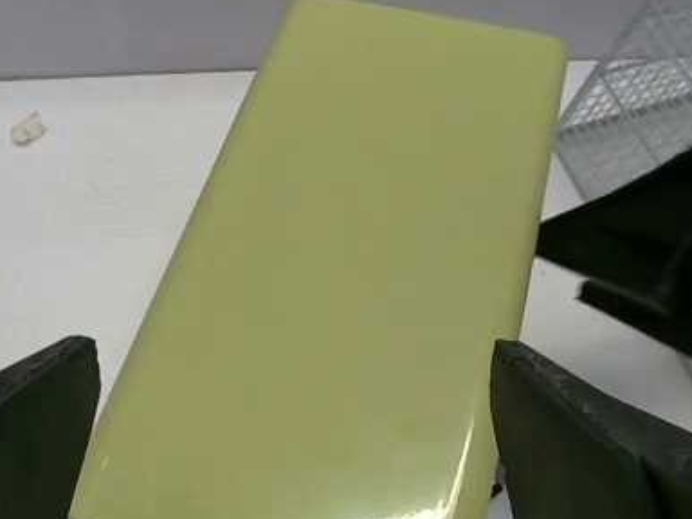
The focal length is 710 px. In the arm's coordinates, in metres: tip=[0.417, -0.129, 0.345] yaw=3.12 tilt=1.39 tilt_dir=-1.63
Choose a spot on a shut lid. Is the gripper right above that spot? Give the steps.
Shut lid: at (348, 305)
Spot straight below the gripper: (247, 485)
Error right in the image ≈ 0.037 m
Error up in the image ≈ 0.075 m
Image right, in the arm's axes = (cos(yaw), sin(yaw)) = (cos(3.12), sin(3.12)) = (-1.000, 0.022)
Image up, in the arm's axes = (-sin(yaw), cos(yaw)) = (-0.022, -1.000)
Move = error right * image right + error up * image up = 0.037 * (-1.000, 0.022) + 0.075 * (-0.022, -1.000) = (-0.039, -0.074) m
Goal = tip + move = (0.417, -0.129) + (-0.039, -0.074) = (0.378, -0.203) m
Length of the move = sqrt((-0.039)^2 + (-0.074)^2) = 0.084 m
Lined up (within 0.02 m)? 0.084 >= 0.02, so no
